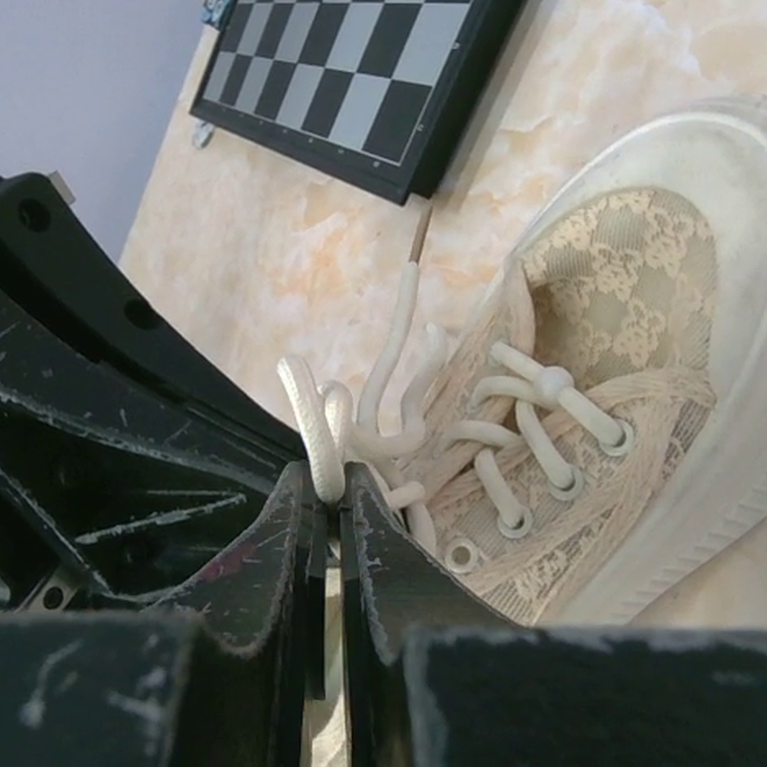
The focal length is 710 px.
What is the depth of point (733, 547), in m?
0.187
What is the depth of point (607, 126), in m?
0.251
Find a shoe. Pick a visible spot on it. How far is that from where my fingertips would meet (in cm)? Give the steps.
Where the fingertips would meet: at (332, 477), depth ≈ 14.9 cm
Shoe: at (648, 391), depth ≈ 16.2 cm
Ahead = object depth − fingertip depth = 16.2 − 14.9 = 1.3 cm
Right of the fingertips ≈ 7.2 cm
Down from the fingertips ≈ -1.8 cm
Distance = √(ahead² + right² + down²) = √(1.3² + 7.2² + (-1.8)²) = 7.5 cm
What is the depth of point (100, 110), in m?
0.672
